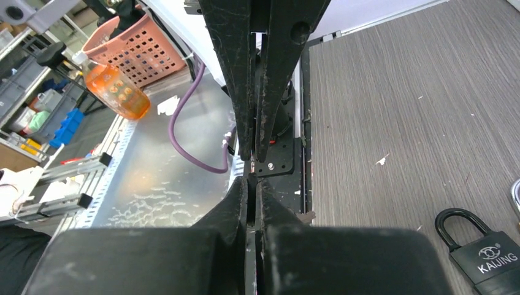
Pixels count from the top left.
The left/right gap between the gripper fingers and the black padlock measures 21.0 centimetres right.
The black padlock appears at a camera distance of 23.7 centimetres.
